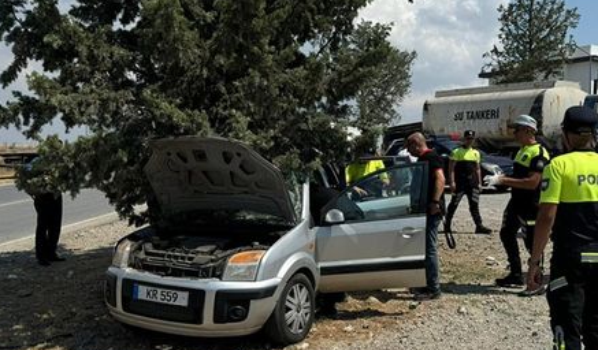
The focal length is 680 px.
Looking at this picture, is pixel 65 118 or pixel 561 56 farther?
pixel 561 56

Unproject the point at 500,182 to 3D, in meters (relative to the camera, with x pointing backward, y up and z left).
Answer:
(-7.04, -0.08, -2.09)

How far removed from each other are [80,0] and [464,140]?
23.4 feet

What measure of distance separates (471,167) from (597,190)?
8.20 meters

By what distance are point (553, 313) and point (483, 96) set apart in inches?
960

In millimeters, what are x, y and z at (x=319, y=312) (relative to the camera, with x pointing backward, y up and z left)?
(-6993, -1414, -212)

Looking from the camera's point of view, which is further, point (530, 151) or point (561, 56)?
point (561, 56)

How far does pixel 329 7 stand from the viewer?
7.38 m

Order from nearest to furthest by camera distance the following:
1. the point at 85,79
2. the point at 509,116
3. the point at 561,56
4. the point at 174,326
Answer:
the point at 174,326 → the point at 85,79 → the point at 509,116 → the point at 561,56

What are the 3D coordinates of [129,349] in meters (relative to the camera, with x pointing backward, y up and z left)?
(-6.03, -1.54, 1.49)

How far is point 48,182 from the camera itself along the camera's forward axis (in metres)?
6.27

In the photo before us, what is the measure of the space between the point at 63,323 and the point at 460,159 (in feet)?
25.4

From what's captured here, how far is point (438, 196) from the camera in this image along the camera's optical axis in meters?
6.97

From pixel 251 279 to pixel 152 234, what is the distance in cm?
138

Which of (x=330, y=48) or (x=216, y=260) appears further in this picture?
(x=330, y=48)

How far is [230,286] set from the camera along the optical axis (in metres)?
5.49

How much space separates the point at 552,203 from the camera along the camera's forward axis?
13.7 ft

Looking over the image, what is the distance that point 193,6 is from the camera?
6.67 metres

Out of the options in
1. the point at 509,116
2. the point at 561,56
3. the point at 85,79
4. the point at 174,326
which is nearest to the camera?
the point at 174,326

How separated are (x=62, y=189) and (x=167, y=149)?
107 cm

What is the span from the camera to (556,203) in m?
4.16

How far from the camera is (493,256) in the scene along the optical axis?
1011 centimetres

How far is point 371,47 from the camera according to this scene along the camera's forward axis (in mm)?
7097
